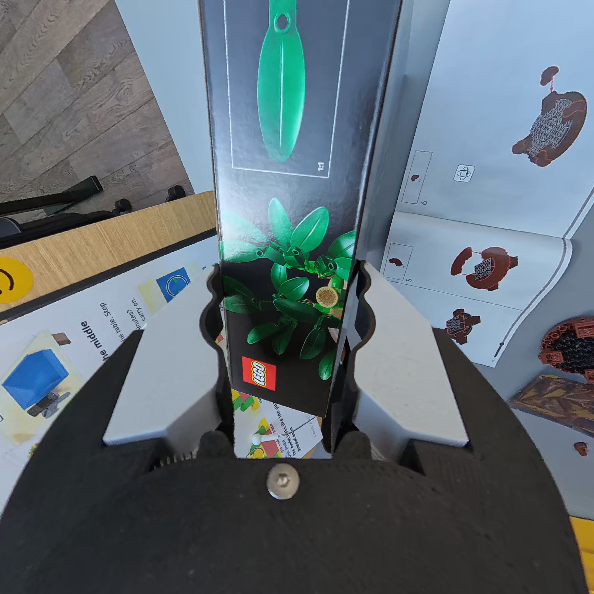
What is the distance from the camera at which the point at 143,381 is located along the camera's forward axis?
2.89 inches

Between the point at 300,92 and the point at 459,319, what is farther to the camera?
the point at 459,319

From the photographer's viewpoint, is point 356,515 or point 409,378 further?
point 409,378

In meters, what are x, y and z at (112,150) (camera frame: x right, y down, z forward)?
(-0.914, -0.729, 1.321)

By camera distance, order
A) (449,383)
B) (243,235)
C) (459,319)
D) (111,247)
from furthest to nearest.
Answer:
(459,319) > (111,247) > (243,235) > (449,383)

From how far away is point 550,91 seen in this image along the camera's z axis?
0.791 ft

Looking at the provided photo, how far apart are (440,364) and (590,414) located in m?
0.46

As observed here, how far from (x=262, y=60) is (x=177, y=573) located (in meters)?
0.12

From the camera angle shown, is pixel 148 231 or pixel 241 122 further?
pixel 148 231

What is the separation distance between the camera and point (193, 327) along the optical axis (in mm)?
91

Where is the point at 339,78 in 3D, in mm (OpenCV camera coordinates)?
(12, -64, 79)

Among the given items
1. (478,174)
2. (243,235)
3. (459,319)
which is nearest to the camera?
(243,235)

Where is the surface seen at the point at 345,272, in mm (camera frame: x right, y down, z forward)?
(19, -10, 109)

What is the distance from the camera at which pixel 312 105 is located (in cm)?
8.4

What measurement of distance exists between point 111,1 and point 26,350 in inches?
60.27

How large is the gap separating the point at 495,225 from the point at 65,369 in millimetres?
403

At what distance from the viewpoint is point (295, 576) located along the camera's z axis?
0.04m

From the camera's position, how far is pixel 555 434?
408 millimetres

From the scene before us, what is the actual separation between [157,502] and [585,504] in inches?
26.86

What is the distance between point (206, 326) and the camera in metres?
0.10

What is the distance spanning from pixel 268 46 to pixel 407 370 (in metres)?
0.10

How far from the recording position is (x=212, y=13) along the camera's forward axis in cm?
8.0

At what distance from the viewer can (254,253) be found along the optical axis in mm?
117
